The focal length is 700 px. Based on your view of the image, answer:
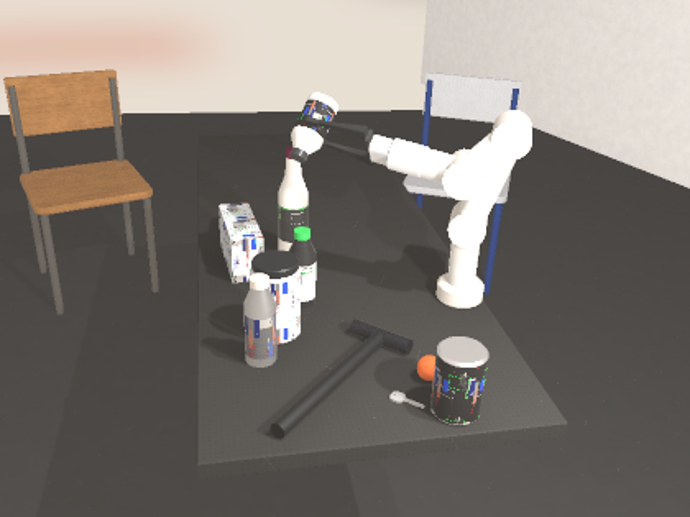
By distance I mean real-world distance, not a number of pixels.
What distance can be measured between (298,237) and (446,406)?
15.99 inches

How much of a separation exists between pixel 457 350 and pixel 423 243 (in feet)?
1.88

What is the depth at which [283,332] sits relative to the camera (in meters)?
1.17

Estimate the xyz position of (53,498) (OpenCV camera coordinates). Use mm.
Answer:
(-808, 666, 1991)

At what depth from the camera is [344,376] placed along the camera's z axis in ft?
3.56

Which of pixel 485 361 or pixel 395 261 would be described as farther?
pixel 395 261

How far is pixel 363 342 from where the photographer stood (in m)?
1.16

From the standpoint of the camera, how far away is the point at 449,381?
3.227ft

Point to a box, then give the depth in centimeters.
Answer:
(239, 238), 132.4 centimeters

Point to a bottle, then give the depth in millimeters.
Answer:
(260, 322), 1087 millimeters

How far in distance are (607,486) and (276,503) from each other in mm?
973

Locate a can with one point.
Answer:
(459, 379)

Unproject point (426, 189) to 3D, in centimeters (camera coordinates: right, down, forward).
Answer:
(34.1, -28.8, 291.6)

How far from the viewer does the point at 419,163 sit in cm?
117.7

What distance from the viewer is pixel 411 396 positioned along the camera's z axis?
1073 mm

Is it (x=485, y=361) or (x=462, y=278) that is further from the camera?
(x=462, y=278)

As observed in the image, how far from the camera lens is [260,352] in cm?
111.2

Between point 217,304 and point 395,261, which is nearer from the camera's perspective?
point 217,304

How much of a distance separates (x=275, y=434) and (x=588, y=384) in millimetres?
1828

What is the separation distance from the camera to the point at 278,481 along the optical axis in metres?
2.07
